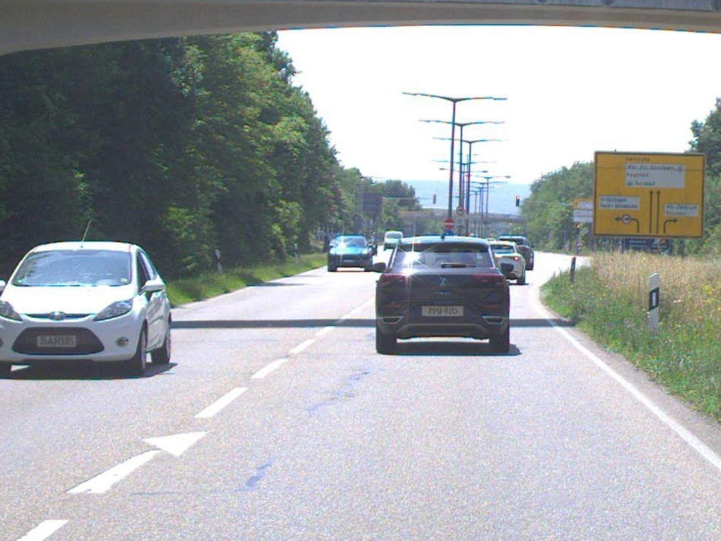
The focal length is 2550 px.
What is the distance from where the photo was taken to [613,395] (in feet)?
78.7

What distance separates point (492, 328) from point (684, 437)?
13.3m

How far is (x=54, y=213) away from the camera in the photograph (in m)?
60.8

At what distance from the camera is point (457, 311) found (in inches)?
1261

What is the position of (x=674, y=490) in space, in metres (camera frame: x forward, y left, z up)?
(15.02, -1.85, -1.30)

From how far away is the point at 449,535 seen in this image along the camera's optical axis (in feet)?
42.7

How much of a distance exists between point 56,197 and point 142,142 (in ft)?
43.2

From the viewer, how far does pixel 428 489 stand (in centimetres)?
1537

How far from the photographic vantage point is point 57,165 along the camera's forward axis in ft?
203

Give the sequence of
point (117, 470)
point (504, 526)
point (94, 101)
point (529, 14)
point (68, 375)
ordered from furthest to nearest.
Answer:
point (94, 101), point (529, 14), point (68, 375), point (117, 470), point (504, 526)

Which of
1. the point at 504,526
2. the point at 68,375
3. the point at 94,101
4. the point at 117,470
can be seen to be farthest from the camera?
the point at 94,101

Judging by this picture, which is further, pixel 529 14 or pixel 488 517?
pixel 529 14

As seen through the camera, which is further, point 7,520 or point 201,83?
point 201,83

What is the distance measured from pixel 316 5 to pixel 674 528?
113 feet

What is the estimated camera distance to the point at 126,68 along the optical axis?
2605 inches

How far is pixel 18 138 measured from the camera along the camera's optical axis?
57.1 meters

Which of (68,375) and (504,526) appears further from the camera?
(68,375)

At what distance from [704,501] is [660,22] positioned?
115 feet

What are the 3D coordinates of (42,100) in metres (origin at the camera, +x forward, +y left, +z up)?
(63.65, 7.87, 4.19)

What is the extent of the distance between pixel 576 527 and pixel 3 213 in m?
44.6

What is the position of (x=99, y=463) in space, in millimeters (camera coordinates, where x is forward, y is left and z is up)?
(17122, 1739, -1274)

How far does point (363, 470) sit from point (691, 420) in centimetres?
488

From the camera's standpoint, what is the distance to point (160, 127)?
7386cm
